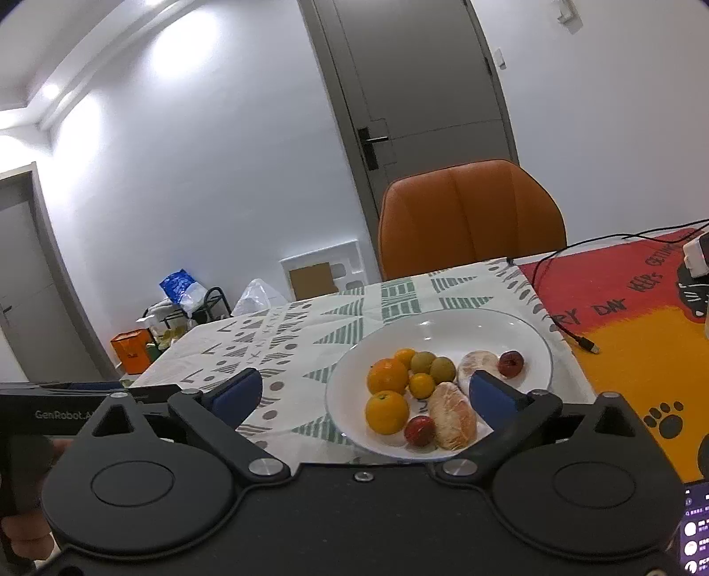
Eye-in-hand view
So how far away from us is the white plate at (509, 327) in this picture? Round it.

Close to 12 in.

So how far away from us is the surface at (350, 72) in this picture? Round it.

Close to 58 in.

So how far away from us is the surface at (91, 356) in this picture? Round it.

Close to 84 in.

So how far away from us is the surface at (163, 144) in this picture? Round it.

Close to 66 in.

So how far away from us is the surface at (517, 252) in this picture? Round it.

Close to 31 in.

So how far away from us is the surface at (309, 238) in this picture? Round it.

Close to 73 in.

